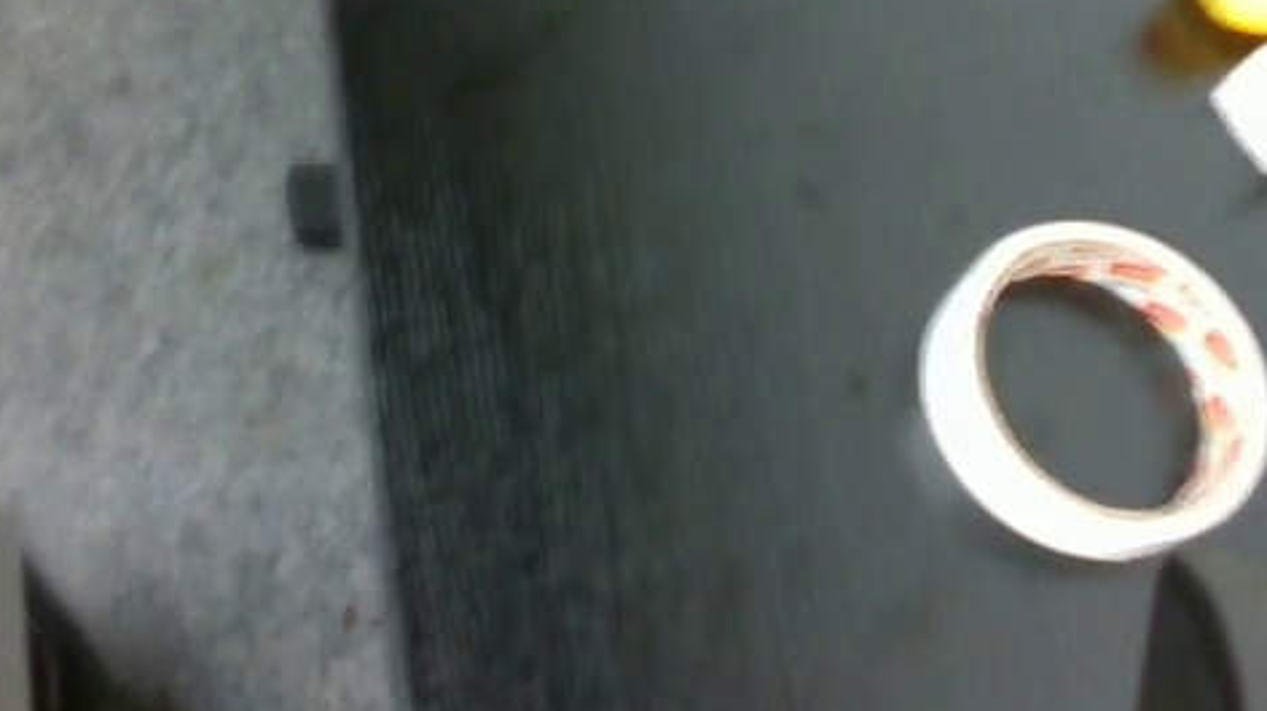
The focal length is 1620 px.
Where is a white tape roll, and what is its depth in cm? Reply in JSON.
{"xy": [1096, 393], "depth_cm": 45.9}
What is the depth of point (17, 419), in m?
1.052
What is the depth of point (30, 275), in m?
1.092
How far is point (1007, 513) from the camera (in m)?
0.429
